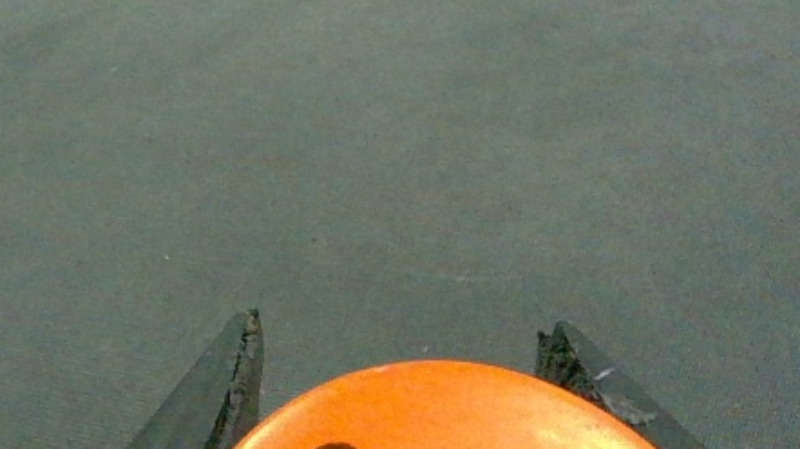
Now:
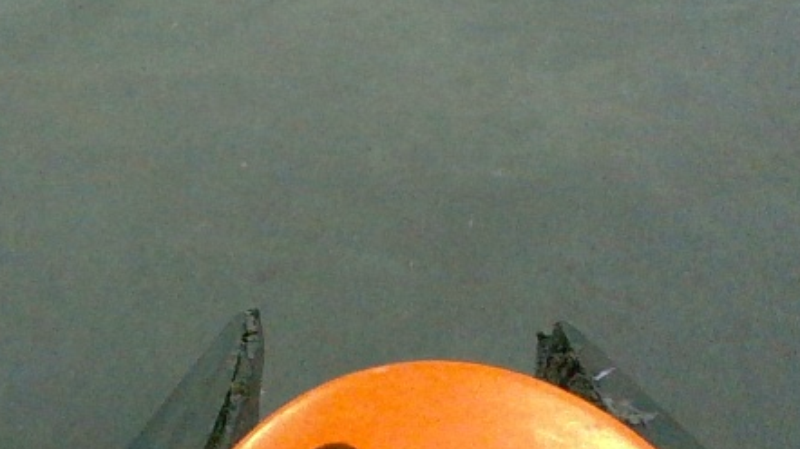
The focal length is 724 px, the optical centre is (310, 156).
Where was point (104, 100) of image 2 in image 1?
[23, 164]
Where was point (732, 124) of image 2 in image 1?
[742, 212]
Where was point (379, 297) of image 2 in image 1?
out of view
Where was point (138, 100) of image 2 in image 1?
[61, 165]
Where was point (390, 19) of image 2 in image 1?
[352, 64]
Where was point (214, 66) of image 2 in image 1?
[151, 122]
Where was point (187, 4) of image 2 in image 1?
[132, 42]
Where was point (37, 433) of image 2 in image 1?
out of view
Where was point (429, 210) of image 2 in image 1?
[378, 328]
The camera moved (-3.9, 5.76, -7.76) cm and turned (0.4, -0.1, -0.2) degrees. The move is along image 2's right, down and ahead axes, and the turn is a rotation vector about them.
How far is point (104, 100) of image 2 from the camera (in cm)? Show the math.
Match in image 1: (23, 164)
Lens distortion: small
Without the rotation = (23, 164) rotated by (-0.4, 0.1, 0.2) degrees = (24, 168)
Parallax in x = 24 - 104 = -80 px
Pixels from centre = 24 - 310 = -286 px
Depth = (focal length * move right - pixels from centre * move ahead) / parallax = (724 * (-3.9) - (-286) * (-7.76)) / (-80) = (-2823.6 - 2219.36) / (-80) = -5042.96 / (-80) = 63.0 cm
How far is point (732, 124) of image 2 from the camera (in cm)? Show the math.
Match in image 1: (742, 212)
Lens distortion: small
Without the rotation = (742, 212) rotated by (-0.4, 0.1, 0.2) degrees = (744, 219)
Parallax in y = 219 - 124 = 95 px
Pixels from centre = 219 - 156 = 63 px
Depth = (focal length * move down - pixels from centre * move ahead) / parallax = (724 * 5.76 - 63 * (-7.76)) / 95 = (4170.24 - (-488.88)) / 95 = 4659.12 / 95 = 49.0 cm
